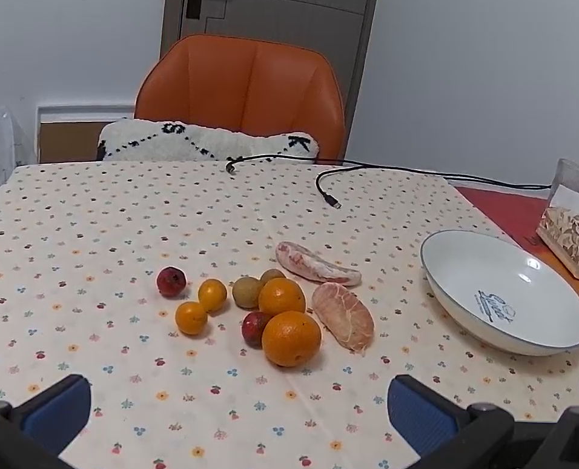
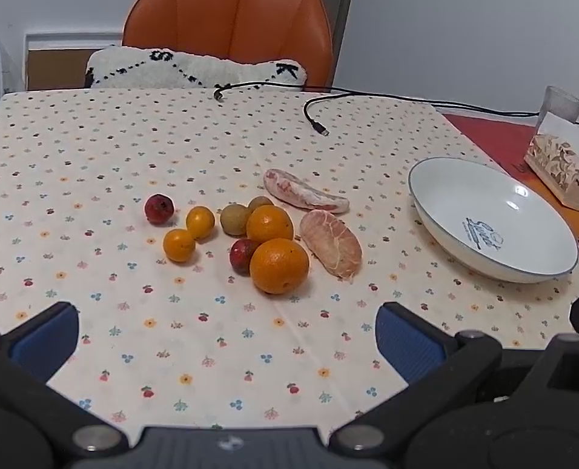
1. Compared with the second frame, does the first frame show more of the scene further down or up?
up
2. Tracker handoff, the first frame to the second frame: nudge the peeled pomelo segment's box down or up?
up
